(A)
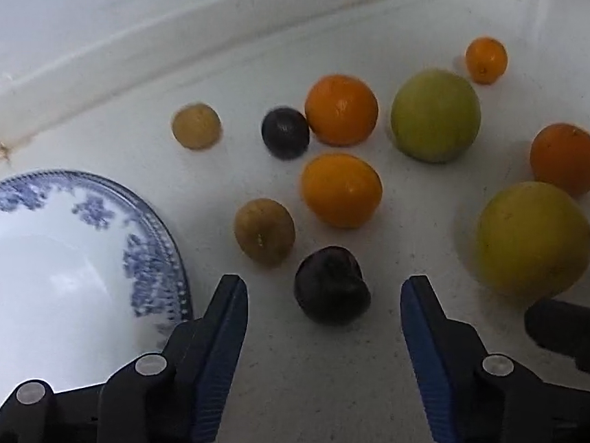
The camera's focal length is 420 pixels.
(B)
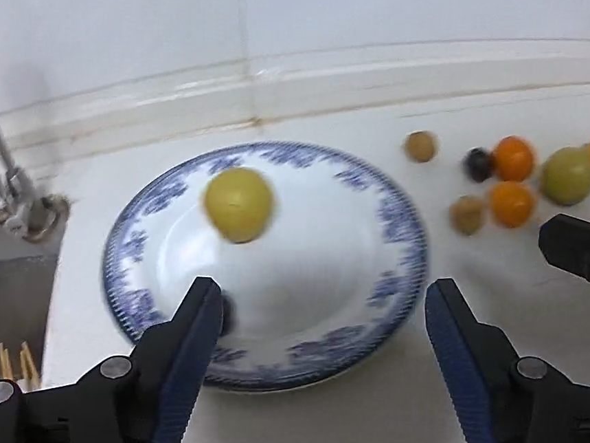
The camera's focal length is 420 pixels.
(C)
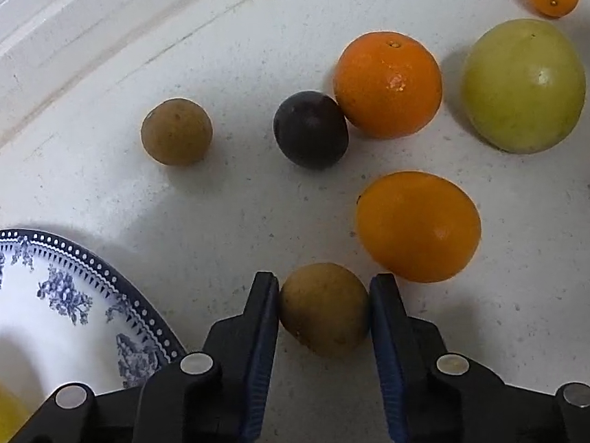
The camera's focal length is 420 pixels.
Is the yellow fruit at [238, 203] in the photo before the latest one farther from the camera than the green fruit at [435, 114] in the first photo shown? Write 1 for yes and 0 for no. 1
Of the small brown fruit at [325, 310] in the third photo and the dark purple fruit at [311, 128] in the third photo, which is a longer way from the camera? The dark purple fruit.
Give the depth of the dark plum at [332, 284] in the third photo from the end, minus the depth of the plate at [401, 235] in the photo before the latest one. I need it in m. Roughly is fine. -0.13 m.
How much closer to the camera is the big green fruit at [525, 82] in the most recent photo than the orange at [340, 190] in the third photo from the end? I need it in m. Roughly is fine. 0.06 m.
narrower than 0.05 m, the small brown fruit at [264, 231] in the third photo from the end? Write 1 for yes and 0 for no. 1
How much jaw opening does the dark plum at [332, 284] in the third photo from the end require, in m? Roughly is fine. Approximately 0.03 m.
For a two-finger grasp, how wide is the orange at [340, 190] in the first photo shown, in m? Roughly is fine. Approximately 0.04 m.
